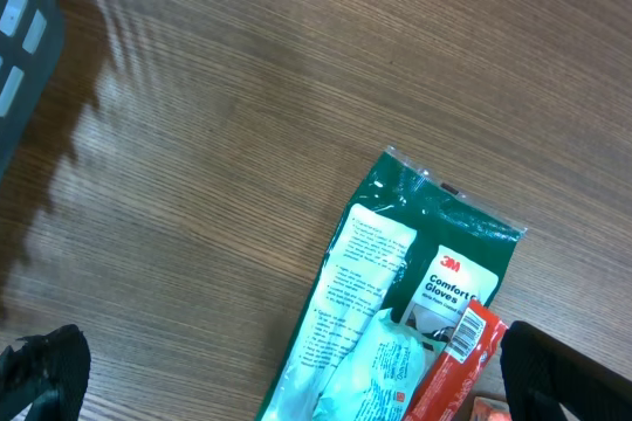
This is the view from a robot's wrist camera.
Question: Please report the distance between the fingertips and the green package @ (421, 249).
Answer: 0.196 m

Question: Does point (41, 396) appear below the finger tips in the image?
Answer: yes

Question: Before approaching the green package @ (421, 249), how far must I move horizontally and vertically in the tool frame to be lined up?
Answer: right 0.084 m / down 0.072 m

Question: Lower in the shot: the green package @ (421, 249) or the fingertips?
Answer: the fingertips

